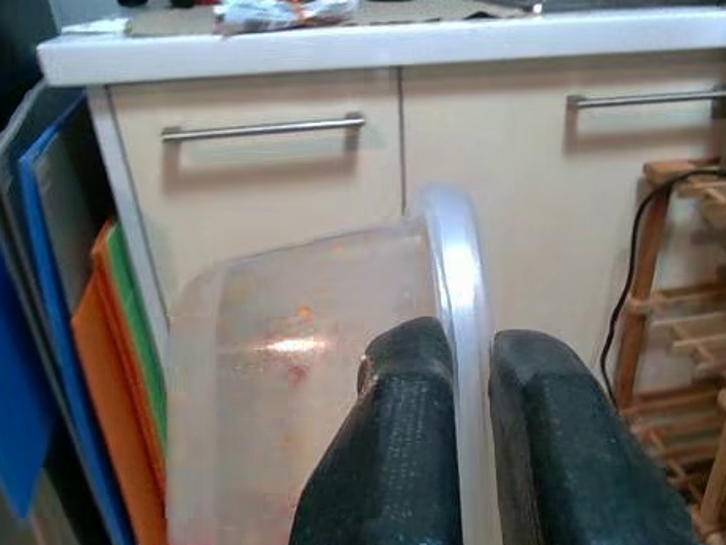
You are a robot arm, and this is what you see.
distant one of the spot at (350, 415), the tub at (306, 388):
The tub at (306, 388).
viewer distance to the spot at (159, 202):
70.0 cm.
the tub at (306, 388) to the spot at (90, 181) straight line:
65.3 cm.
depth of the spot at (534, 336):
9.3 cm.
